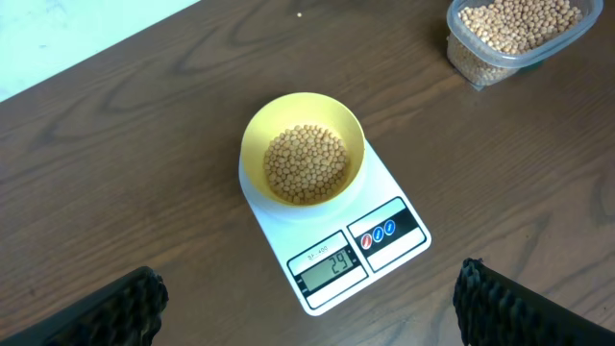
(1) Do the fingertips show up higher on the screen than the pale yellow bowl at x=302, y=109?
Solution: No.
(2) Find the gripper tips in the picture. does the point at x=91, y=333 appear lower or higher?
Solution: Lower.
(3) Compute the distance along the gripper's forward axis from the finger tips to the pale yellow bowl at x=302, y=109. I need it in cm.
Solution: 26.0cm.
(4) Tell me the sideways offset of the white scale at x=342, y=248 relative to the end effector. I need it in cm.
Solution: 3.4cm right.
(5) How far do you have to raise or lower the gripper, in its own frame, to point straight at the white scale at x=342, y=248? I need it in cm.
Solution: 14.1cm down.
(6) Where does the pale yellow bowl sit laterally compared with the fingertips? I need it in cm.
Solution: 0.8cm left.
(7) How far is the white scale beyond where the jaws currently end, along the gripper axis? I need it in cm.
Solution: 18.8cm.
